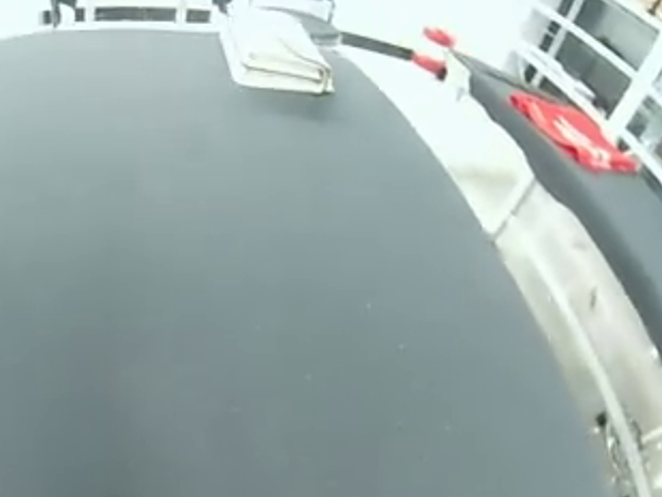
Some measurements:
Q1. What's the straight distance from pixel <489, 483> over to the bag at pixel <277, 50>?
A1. 23.1 in

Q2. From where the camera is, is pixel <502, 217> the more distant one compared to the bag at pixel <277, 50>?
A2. yes

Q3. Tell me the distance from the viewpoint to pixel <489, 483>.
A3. 12.2 in

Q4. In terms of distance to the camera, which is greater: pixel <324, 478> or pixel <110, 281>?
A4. pixel <110, 281>

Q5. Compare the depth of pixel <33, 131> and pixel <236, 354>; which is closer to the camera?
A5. pixel <236, 354>

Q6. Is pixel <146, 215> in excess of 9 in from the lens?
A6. yes

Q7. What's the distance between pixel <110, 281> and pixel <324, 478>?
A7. 8.4 in

